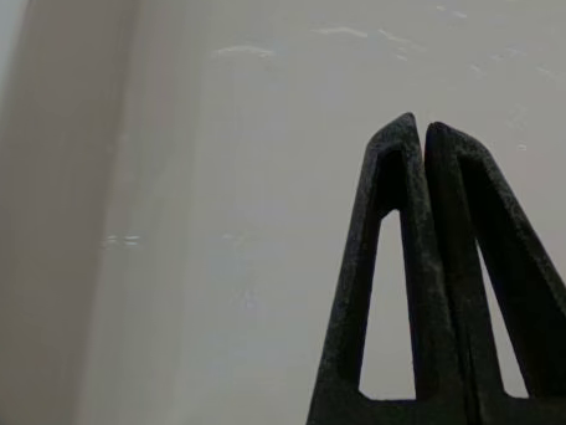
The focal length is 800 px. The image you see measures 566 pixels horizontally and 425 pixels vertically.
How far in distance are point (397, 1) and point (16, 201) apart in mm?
143

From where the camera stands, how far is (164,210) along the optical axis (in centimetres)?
23.1

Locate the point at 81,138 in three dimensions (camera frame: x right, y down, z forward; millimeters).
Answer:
(-53, -20, 219)

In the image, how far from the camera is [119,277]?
0.221m

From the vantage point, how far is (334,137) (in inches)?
9.30

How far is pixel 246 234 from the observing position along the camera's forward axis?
0.223 m

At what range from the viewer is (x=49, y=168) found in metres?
0.198

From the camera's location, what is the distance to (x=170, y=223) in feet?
0.749

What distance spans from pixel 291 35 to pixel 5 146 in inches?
4.44

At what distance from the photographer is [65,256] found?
20.4 centimetres

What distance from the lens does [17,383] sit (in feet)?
0.579

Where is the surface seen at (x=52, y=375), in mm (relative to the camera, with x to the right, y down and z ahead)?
(-52, 37, 192)

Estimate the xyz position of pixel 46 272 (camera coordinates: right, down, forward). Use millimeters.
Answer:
(-54, 14, 192)

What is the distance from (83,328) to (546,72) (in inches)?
6.00

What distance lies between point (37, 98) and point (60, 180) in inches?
0.84

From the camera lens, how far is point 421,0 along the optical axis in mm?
262
